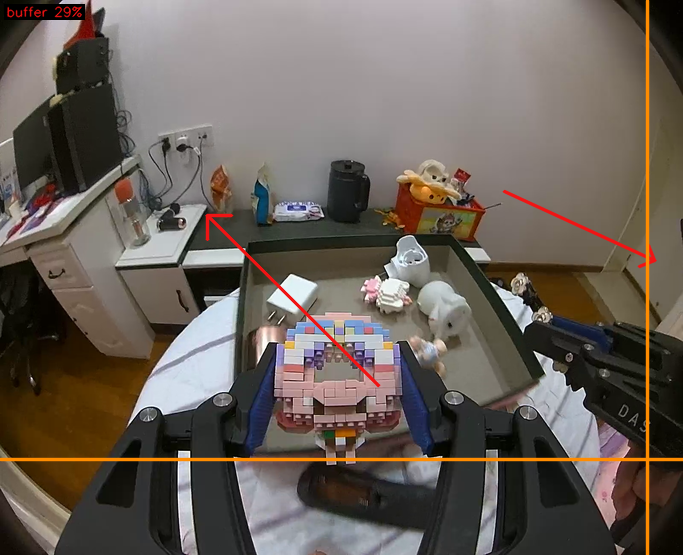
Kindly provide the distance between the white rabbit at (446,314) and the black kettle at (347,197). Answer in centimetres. 78.2 centimetres
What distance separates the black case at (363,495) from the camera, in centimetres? 15.8 centimetres
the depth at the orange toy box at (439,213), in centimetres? 92.3 centimetres
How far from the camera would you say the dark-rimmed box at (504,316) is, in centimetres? 25.1 centimetres
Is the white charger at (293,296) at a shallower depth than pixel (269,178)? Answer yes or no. yes
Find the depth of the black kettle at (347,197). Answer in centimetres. 95.0 centimetres
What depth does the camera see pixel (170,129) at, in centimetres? 77.8 centimetres
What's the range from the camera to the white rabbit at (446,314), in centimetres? 25.2 centimetres
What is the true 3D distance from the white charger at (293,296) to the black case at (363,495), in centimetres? 21.3 centimetres
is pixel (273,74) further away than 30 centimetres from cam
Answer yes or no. yes
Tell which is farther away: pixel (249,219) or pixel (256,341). pixel (249,219)
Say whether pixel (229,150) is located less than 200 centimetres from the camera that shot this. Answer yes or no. yes
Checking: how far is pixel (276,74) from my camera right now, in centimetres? 71.5 centimetres
